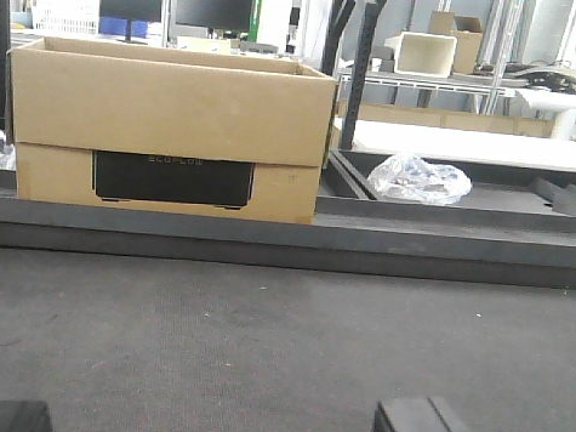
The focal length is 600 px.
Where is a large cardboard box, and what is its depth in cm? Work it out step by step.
Location: (125, 126)
Endpoints: (14, 115), (327, 144)
Apparent span = √((327 − 14)² + (144 − 115)²) = 314 px
True span ≈ 45.3 cm
Distance from the camera = focal length × true span / apparent span = 600 × 45.3 / 314 = 86.6 cm
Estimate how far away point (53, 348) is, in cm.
68.1
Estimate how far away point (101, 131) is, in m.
0.861
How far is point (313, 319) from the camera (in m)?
0.811
